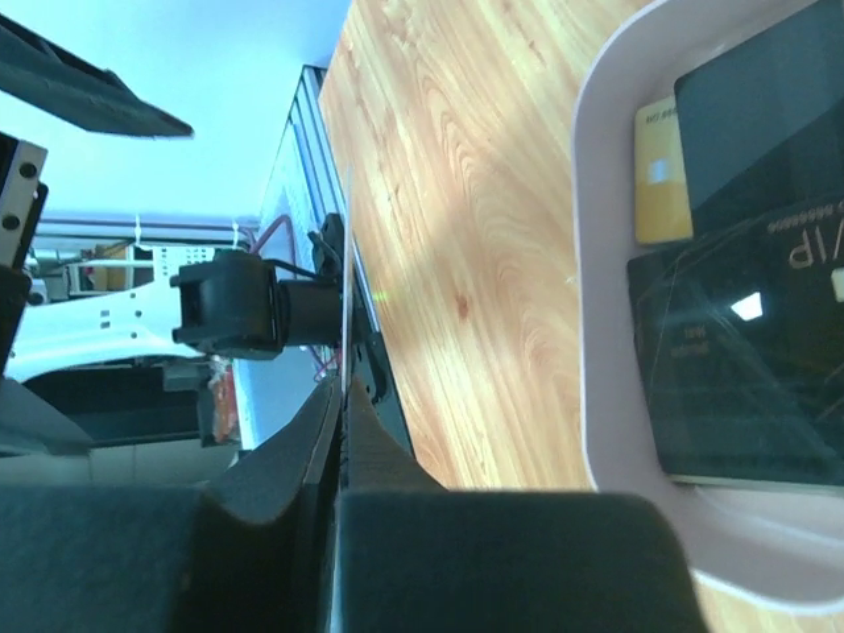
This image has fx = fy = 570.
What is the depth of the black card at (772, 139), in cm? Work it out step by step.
Real size ≈ 5.7 cm
Edges: (756, 36), (783, 206)
Size in pixels = √((783 − 756)² + (206 − 36)²) = 172 px
Distance = focal length × real size / size in pixels = 570 × 5.7 / 172 = 18.9 cm
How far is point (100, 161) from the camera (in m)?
0.720
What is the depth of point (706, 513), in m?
0.213
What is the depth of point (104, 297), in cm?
46.8
